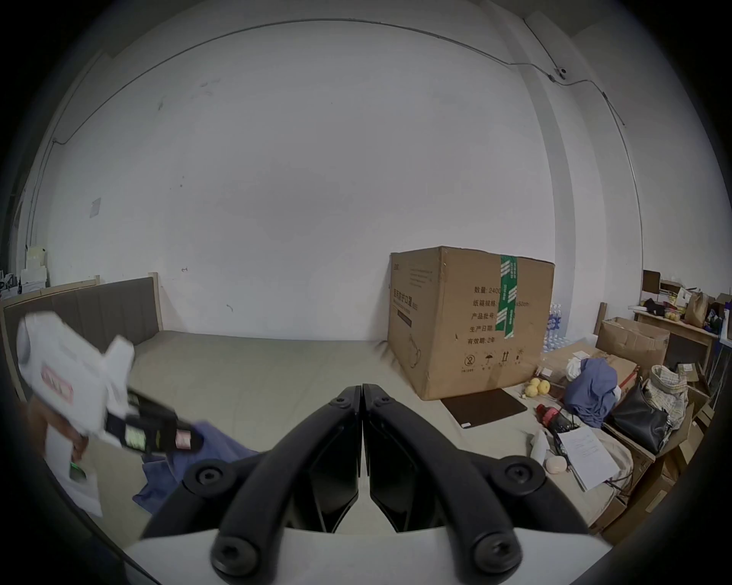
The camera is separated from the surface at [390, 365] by 35.2 inches.
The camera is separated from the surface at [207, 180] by 37.5 inches.
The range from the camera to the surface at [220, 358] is 31.3 inches.
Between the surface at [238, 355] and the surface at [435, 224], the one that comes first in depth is the surface at [238, 355].
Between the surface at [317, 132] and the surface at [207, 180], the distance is 28.3 inches.
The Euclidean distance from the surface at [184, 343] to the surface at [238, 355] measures 15.4 inches.
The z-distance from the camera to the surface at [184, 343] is 34.5 inches.
